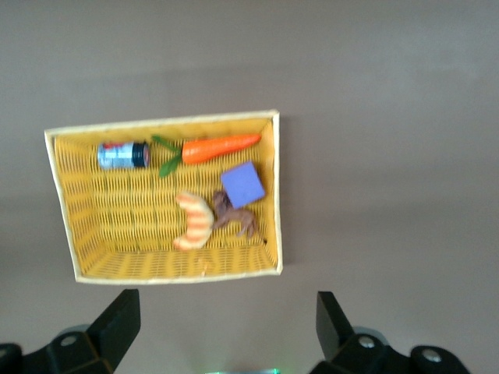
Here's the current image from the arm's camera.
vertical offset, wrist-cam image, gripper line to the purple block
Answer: up by 2.8 centimetres
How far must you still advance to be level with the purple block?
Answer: around 36.2 centimetres
